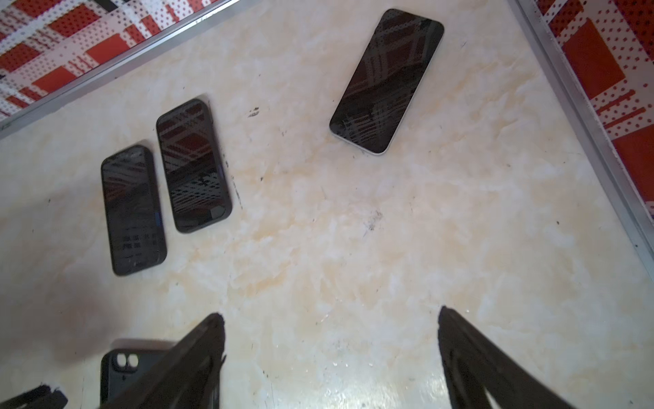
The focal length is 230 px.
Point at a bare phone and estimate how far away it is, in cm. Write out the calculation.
Pixel: (386, 81)
Opposite edges: (357, 64), (414, 92)
Size in pixels = √((414 − 357)² + (92 − 64)²) = 64 px
Actual size ≈ 7.0 cm
Distance = focal length × actual size ÷ size in pixels = 230 × 7.0 ÷ 64 = 25.2 cm
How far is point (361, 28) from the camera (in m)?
0.272
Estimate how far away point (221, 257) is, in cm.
26.8
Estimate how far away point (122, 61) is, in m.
0.366
